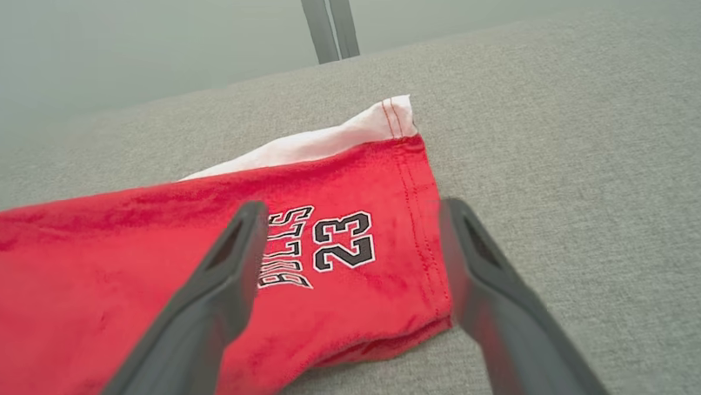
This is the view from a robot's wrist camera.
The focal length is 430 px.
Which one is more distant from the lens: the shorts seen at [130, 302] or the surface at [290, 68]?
the surface at [290, 68]
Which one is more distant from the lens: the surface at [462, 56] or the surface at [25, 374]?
the surface at [462, 56]
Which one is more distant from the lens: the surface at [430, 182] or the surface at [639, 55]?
the surface at [639, 55]
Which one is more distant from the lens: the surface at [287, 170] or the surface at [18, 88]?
the surface at [18, 88]
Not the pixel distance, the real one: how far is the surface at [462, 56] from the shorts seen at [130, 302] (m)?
approx. 0.318 metres
